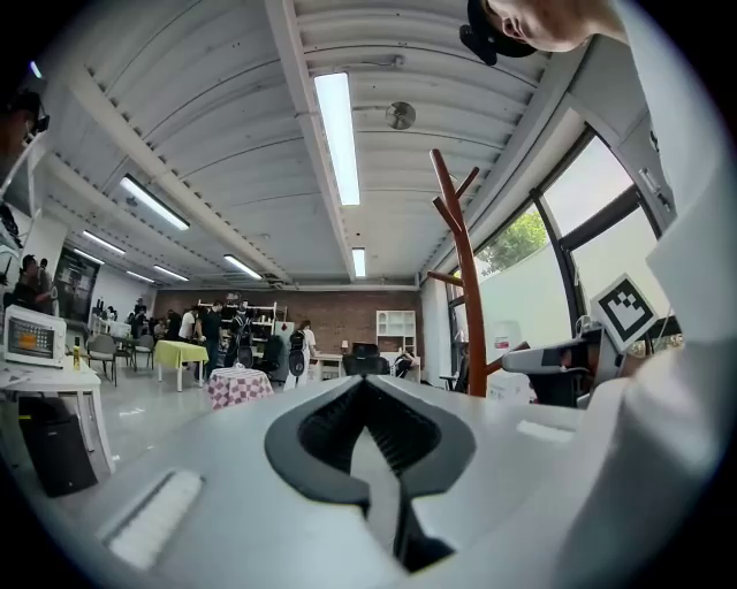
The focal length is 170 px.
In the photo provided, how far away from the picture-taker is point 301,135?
4.121 ft

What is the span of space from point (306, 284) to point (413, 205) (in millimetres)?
3664

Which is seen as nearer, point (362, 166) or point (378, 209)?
point (362, 166)

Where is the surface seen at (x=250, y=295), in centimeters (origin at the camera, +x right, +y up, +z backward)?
(-359.9, -11.3, -493.9)

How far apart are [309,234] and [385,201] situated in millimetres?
1464

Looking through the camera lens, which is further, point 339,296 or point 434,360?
point 339,296

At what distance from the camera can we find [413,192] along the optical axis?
2.02 meters

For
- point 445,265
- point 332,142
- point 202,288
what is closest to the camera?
point 332,142

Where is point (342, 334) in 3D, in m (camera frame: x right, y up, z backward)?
(-0.592, -1.179, -4.676)

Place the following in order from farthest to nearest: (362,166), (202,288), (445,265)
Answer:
(202,288) → (445,265) → (362,166)

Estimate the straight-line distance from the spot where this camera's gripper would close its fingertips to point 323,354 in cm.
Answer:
471.4

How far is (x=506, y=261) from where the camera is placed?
2136mm

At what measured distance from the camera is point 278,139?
1.26m

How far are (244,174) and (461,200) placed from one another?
2832 millimetres

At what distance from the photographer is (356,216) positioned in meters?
2.53

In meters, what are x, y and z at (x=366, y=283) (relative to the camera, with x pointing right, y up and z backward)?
(0.075, 0.227, -4.886)

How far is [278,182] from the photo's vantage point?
1.79 metres

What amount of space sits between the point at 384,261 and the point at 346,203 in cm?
243.0

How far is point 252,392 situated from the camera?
4.905 feet

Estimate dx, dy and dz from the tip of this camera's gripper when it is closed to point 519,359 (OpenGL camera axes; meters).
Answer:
(0.158, -0.019, -0.031)

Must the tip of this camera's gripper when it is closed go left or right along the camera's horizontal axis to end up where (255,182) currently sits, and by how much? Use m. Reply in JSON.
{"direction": "left", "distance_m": 1.354}

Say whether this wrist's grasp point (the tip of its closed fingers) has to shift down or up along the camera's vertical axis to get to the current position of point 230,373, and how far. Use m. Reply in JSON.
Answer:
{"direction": "down", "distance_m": 0.848}

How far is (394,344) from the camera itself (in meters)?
4.53

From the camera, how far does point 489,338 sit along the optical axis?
2328mm

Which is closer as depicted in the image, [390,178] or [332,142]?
[332,142]

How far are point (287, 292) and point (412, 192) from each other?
436.0 cm

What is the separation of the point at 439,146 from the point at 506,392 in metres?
2.45
